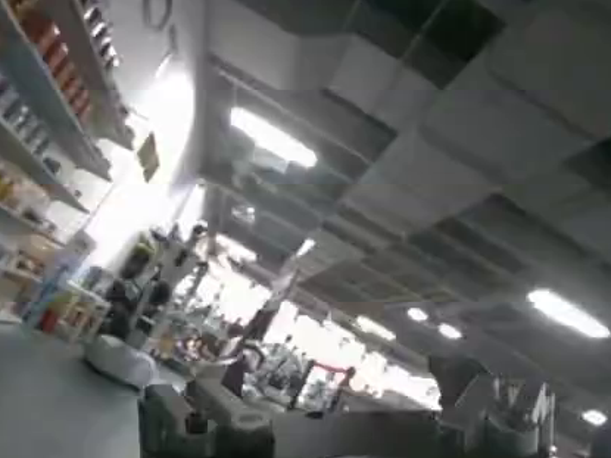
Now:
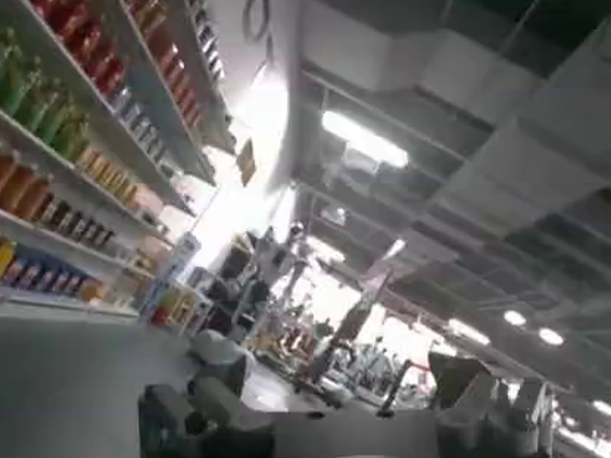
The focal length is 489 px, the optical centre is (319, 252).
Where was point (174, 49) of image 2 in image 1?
[55, 30]
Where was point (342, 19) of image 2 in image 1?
[249, 15]
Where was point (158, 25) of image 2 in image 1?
[33, 2]
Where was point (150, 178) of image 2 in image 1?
[31, 172]
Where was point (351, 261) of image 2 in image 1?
[262, 260]
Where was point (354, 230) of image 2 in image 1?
[264, 229]
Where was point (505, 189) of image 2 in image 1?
[407, 192]
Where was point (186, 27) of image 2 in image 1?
[69, 7]
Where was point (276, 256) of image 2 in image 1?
[178, 256]
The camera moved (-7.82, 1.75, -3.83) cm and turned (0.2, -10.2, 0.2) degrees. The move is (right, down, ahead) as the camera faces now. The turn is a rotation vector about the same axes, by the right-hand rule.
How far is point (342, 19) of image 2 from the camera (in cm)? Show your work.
Same point in image 1: (249, 15)
Lens distortion: small
With the camera's turn undone = (249, 15) rotated by (-0.2, 10.2, -0.2) degrees = (336, 19)
Shift in x = 336 − 342 = -6 px, too small to triangulate
Estimated depth ≈ 535.8 cm
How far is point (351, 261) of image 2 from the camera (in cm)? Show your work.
Same point in image 1: (262, 260)
Lens distortion: small
With the camera's turn undone = (262, 260) rotated by (-0.2, 10.2, -0.2) degrees = (349, 262)
Shift in x = 349 − 351 = -2 px, too small to triangulate
Estimated depth ≈ 1026.5 cm
